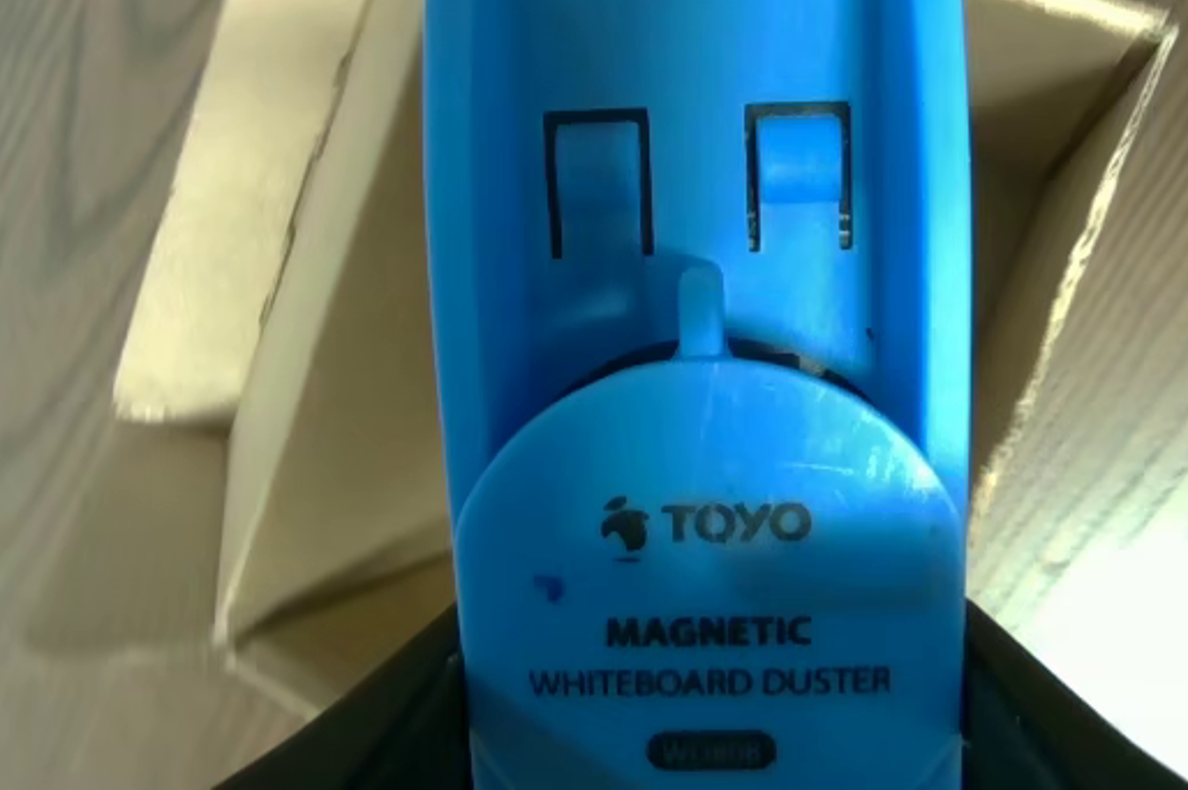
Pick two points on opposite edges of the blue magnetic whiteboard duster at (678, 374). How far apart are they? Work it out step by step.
Actual size ≈ 5.3 cm
Edge pixels: (440, 374), (969, 374)
Size in pixels = 969 - 440 = 529 px
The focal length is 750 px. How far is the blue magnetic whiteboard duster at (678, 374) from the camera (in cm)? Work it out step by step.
Depth = focal length × actual size / size in pixels = 750 × 5.3 / 529 = 7.5 cm
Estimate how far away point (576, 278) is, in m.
0.079
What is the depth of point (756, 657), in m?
0.073
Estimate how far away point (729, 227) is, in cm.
7.8
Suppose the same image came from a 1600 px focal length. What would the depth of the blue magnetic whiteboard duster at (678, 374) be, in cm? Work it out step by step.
Depth = focal length × actual size / size in pixels = 1600 × 5.3 / 529 = 16.0 cm
